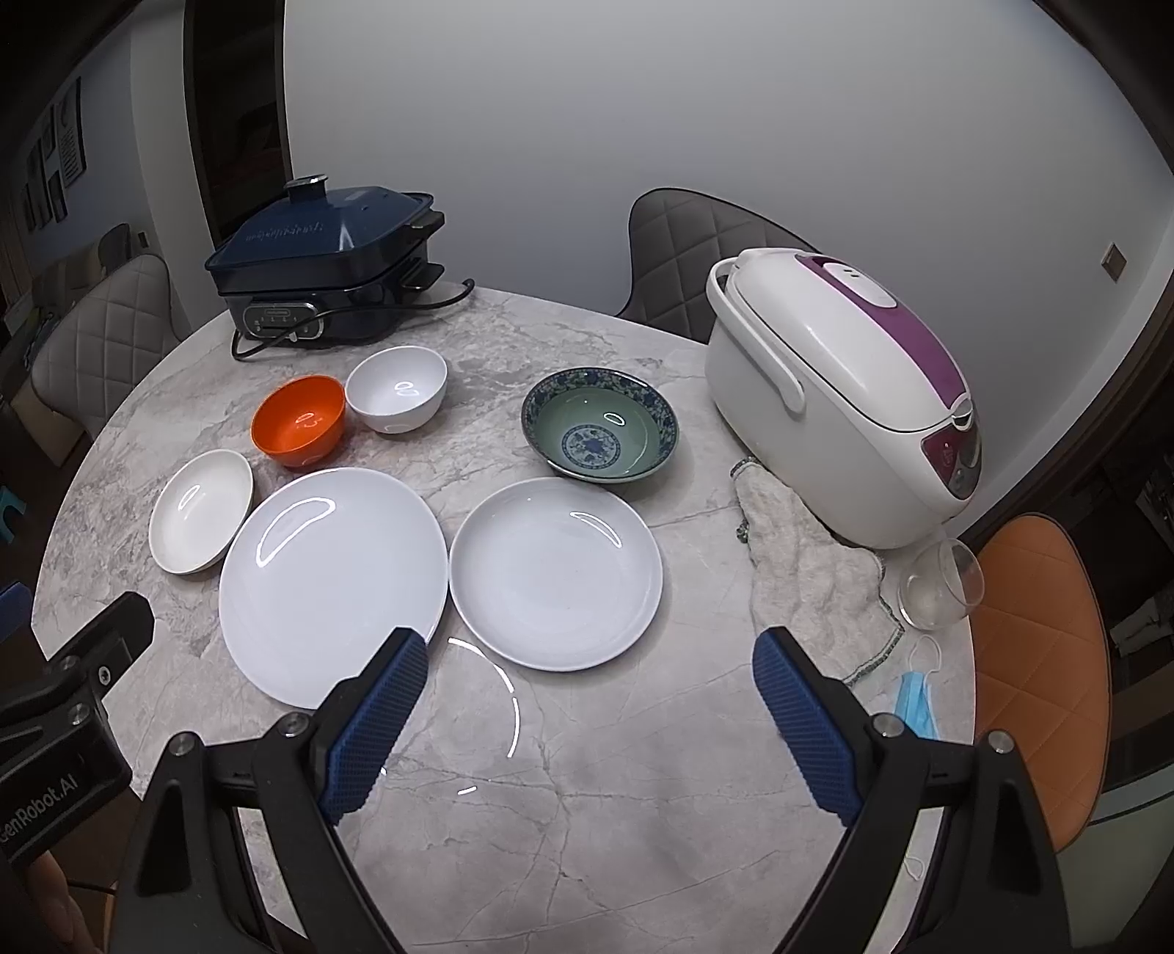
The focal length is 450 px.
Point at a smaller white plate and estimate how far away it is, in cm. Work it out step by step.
Location: (556, 574)
Edge pixels: (452, 543), (657, 605)
Span in the image = √((657 - 452)² + (605 - 543)²) = 214 px
Actual span ≈ 17.8 cm
Depth = focal length × actual span / span in the image = 450 × 17.8 / 214 = 37.4 cm
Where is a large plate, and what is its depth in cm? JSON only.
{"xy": [340, 561], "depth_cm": 35.7}
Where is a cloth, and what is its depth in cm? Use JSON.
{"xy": [817, 588], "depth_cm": 37.2}
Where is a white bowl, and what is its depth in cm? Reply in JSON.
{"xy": [393, 389], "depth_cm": 45.2}
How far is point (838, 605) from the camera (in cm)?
37.8
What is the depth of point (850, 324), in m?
0.31
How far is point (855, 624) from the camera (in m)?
0.38
